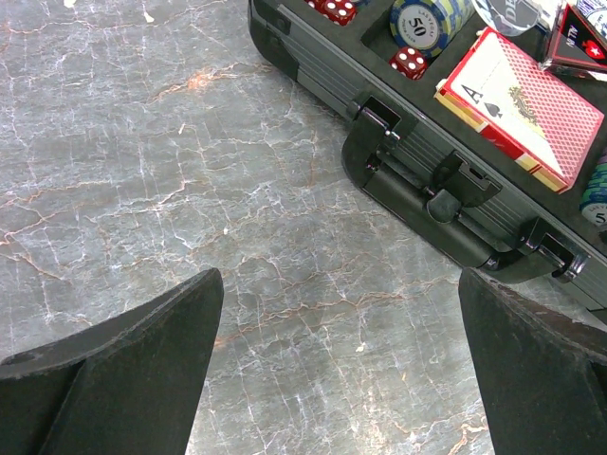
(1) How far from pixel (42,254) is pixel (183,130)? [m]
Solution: 0.105 meters
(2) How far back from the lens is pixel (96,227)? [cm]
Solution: 24.3 centimeters
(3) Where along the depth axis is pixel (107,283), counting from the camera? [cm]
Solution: 23.5 centimeters
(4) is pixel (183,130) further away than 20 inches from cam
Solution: nope
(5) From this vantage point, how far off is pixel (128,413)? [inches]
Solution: 3.5 inches
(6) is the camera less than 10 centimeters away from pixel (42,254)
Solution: nope
